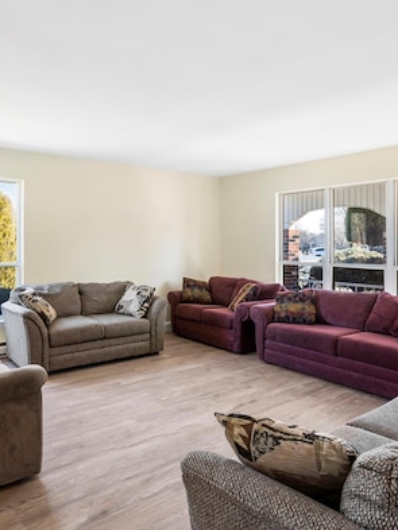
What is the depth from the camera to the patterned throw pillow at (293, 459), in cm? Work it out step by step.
Opposite edges: (213, 414), (349, 471)
Real size across the line of sight ≈ 40.0 cm
Apparent size = sqrt((349 - 213)^2 + (471 - 414)^2) = 147 px
Focal length ≈ 410 px
Distance = focal length * real size / apparent size = 410 * 40.0 / 147 = 111.6 cm
